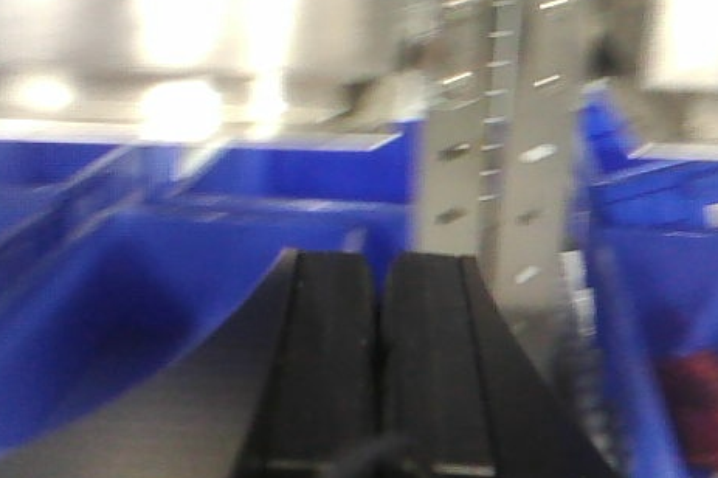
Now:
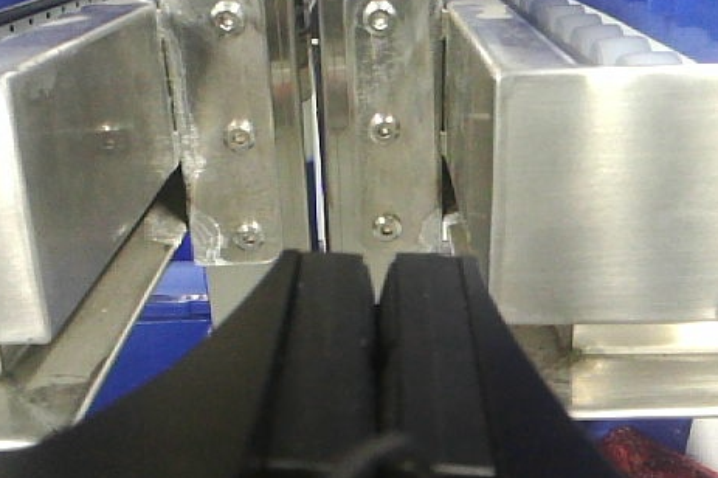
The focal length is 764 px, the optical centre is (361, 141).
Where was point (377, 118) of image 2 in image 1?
[552, 2]
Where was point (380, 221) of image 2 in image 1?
[553, 76]
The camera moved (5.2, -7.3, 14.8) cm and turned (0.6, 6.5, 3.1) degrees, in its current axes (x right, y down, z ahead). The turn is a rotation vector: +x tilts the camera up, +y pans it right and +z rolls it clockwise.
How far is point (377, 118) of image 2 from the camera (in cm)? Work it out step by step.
Same point in image 1: (552, 2)
Lens distortion: small
Corrected for the turn = (552, 2) rotated by (-0.6, -6.5, -3.1) degrees = (455, 5)
Shift in y = 5 - 118 = -113 px
Pixels from centre = 5 - 141 = -136 px
Depth = (focal length × move down - pixels from centre × move ahead) / shift = (764 × (-7.3) - (-136) × 14.8) / (-113) = (-5577.2 - (-2012.8)) / (-113) = -3564.4 / (-113) = 31.5 cm
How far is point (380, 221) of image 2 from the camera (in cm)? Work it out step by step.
Same point in image 1: (553, 76)
Lens distortion: small
Corrected for the turn = (553, 76) rotated by (-0.6, -6.5, -3.1) degrees = (459, 78)
Shift in y = 78 - 221 = -143 px
Pixels from centre = 78 - 141 = -63 px
Depth = (focal length × move down - pixels from centre × move ahead) / shift = (764 × (-7.3) - (-63) × 14.8) / (-143) = (-5577.2 - (-932.4)) / (-143) = -4644.8 / (-143) = 32.5 cm
